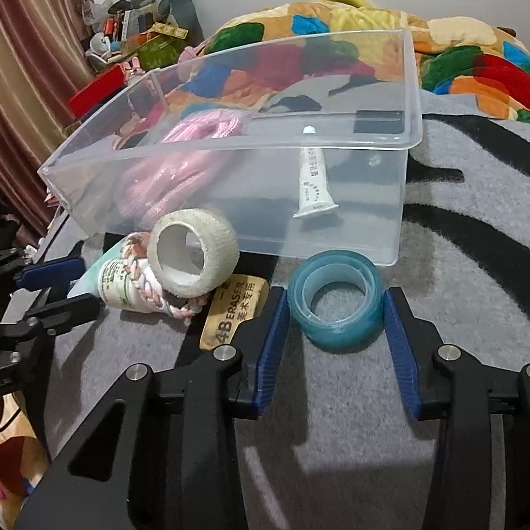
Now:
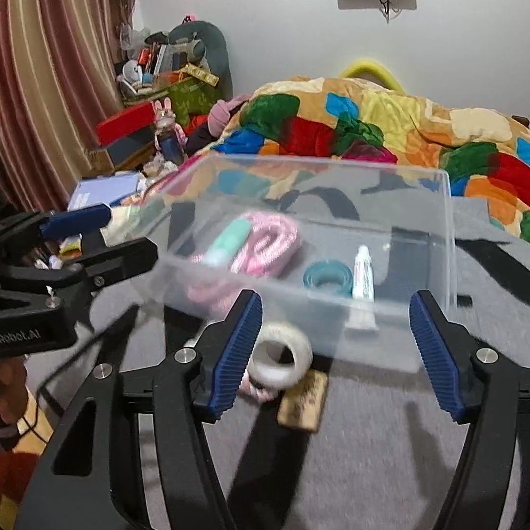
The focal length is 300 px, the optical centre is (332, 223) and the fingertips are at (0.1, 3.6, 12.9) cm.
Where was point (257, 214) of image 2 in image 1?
[197, 114]
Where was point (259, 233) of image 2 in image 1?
[197, 131]
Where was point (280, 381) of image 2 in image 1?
[192, 286]
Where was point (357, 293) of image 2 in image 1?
[305, 172]
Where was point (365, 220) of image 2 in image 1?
[327, 109]
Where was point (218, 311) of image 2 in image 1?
[148, 221]
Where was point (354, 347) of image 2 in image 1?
[305, 242]
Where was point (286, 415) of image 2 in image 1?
[209, 339]
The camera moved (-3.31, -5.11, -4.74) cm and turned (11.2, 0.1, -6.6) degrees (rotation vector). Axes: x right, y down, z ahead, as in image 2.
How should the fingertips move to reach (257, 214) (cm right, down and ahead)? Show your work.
Match in image 1: (197, 114)
Lens distortion: too large to triangulate
Estimated depth ≈ 28.9 cm
Right of the camera ≈ -7.4 cm
Down from the camera ≈ -0.9 cm
Offset = (right, down, depth) − fingertips = (-7.4, -0.9, 28.9) − (0.1, 3.6, 12.9) = (-7.5, -4.5, 16.0) cm
Would closing now pinch that exact spot? no
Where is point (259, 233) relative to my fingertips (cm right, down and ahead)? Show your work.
Match in image 1: (197, 131)
Lens distortion: too large to triangulate
Estimated depth ≈ 27.3 cm
Right of the camera ≈ -6.8 cm
Down from the camera ≈ 0.9 cm
Offset = (right, down, depth) − fingertips = (-6.8, 0.9, 27.3) − (0.1, 3.6, 12.9) = (-6.9, -2.7, 14.4) cm
Would closing now pinch that exact spot? no
